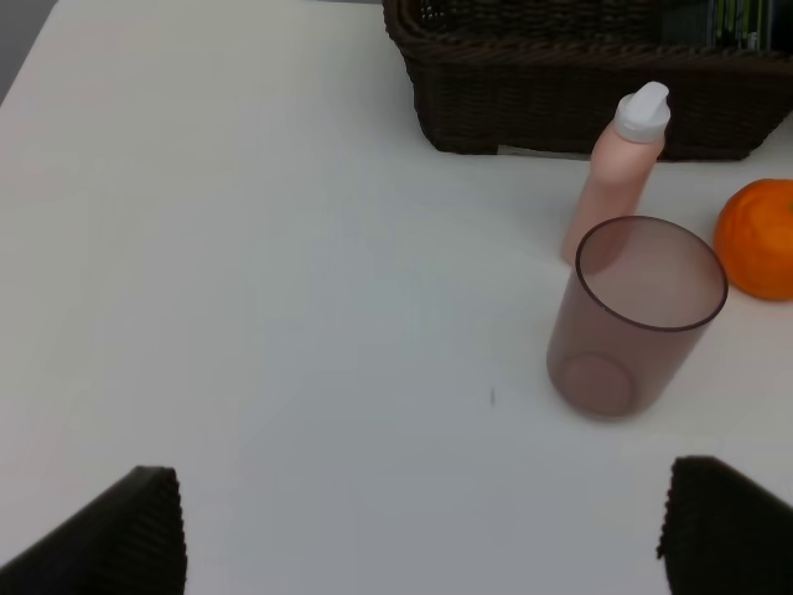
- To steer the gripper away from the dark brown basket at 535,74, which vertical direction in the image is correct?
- down
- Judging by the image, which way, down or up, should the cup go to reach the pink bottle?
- up
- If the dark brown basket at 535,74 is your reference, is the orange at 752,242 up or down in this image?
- down
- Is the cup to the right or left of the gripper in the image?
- right
